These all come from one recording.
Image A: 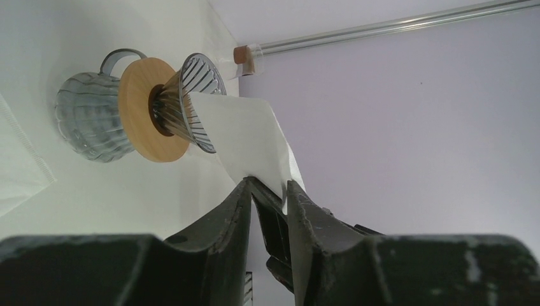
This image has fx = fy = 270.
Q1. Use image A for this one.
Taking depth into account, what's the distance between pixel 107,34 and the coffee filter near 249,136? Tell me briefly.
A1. Approximately 35.2 cm.

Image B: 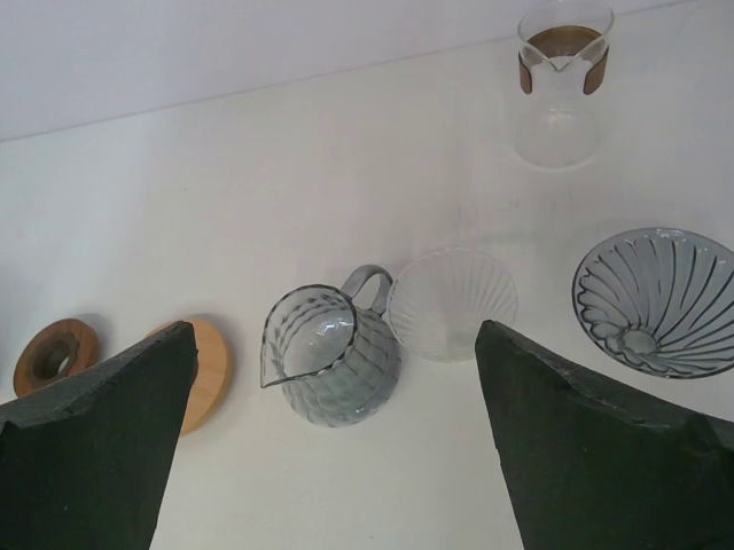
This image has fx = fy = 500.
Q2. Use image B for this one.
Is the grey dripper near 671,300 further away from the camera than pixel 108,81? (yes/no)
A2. No

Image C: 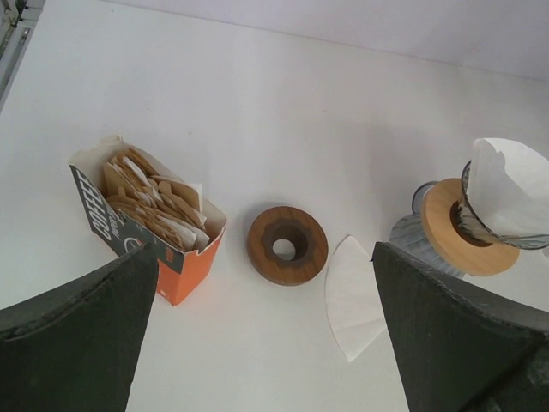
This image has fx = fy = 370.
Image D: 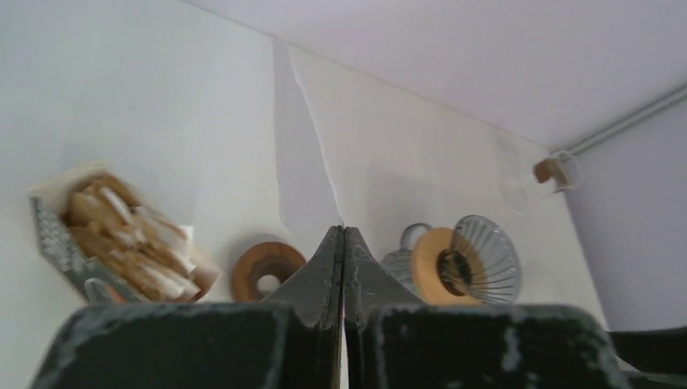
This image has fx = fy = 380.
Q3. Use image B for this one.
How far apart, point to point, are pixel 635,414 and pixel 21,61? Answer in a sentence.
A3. My estimate is 87.5 cm.

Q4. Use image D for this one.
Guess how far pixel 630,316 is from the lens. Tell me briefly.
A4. Maybe 80.6 cm.

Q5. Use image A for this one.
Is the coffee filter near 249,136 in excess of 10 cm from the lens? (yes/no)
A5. Yes

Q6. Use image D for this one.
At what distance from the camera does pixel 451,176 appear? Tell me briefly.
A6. 73.5 cm.

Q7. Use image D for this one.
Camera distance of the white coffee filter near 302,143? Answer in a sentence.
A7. It's 58.4 cm away.

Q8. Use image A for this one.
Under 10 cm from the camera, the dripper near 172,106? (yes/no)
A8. No

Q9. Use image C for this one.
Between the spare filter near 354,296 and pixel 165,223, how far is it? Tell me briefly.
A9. Approximately 25.9 cm.

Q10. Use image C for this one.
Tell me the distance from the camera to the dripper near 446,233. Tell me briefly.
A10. 40.4 cm from the camera.

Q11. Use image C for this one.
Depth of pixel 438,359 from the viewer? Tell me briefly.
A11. Depth: 9.4 cm.

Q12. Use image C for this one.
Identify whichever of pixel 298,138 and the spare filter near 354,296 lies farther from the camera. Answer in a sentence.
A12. Pixel 298,138 is deeper.

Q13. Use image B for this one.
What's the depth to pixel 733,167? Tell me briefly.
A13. About 45.4 cm from the camera.

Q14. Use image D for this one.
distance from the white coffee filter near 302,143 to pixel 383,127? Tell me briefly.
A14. Around 17.8 cm.

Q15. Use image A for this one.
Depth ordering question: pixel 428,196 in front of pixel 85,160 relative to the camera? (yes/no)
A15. No

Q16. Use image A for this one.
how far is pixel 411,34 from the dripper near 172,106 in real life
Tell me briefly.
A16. Close to 82.7 cm.

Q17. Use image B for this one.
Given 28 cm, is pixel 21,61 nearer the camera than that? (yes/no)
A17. No

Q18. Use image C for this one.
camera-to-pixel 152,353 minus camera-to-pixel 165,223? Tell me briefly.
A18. by 5.6 cm

